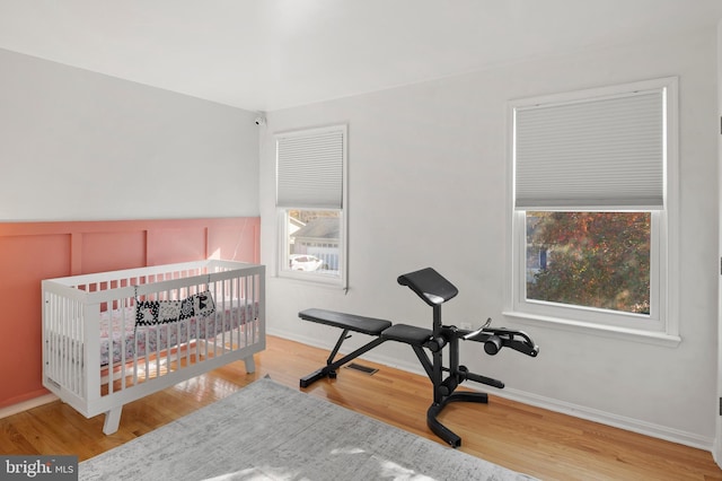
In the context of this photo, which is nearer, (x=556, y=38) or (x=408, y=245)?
(x=556, y=38)

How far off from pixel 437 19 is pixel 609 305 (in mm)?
2029

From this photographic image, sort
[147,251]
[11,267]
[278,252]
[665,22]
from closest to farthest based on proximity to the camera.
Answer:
[665,22], [11,267], [147,251], [278,252]

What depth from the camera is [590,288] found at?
275 centimetres

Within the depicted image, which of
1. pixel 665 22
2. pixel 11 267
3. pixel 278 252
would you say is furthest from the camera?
pixel 278 252

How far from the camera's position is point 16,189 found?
2.70 m

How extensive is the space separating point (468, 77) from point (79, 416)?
3438 mm

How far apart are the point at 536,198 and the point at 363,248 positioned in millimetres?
1457

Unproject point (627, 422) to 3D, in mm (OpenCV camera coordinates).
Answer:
(1619, 1106, 2557)

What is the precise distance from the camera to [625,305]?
104 inches

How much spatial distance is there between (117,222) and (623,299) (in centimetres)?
357

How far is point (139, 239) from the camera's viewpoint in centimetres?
339

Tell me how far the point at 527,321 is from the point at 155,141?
10.5ft

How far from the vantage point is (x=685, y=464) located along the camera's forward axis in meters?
2.21

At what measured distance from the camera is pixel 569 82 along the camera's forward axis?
2.70 meters

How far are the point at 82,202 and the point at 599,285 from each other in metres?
3.60

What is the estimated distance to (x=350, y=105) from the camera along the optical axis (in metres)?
3.68

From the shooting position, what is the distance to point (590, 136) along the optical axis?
8.69 feet

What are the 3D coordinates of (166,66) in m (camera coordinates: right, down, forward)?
(-1.37, -1.23, 2.96)

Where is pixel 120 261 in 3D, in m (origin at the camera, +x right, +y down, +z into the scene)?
(-1.86, 0.16, 3.26)

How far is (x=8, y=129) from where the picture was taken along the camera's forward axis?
2656 mm

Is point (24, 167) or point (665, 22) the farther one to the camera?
point (24, 167)

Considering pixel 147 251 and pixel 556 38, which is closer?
pixel 556 38
